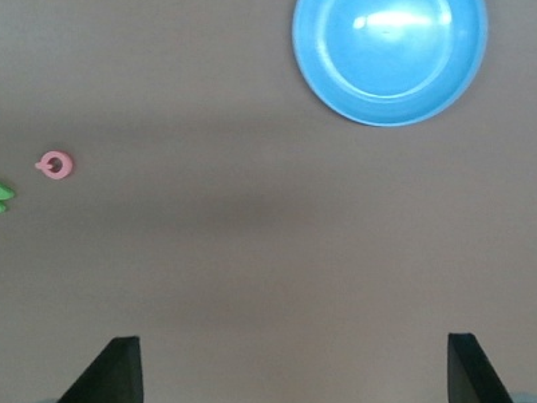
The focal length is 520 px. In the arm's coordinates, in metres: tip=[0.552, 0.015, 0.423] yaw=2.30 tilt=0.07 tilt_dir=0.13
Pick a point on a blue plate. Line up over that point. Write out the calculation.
Blue plate: at (389, 28)
Where the gripper would land: (330, 142)
Error right in the image ≈ 0.064 m
Error up in the image ≈ 0.123 m
Image right, in the arm's axes = (cos(yaw), sin(yaw)) = (cos(2.30), sin(2.30)) = (-0.666, 0.746)
Image up, in the arm's axes = (-sin(yaw), cos(yaw)) = (-0.746, -0.666)
Move = error right · image right + error up · image up = 0.064 · (-0.666, 0.746) + 0.123 · (-0.746, -0.666) = (-0.134, -0.034) m
Target = tip + move = (0.552, 0.015) + (-0.134, -0.034) = (0.418, -0.019) m
Length of the move = √((-0.134)² + (-0.034)²) = 0.138 m
Lined up before moving (within 0.02 m)? 0.138 ≥ 0.02, so no
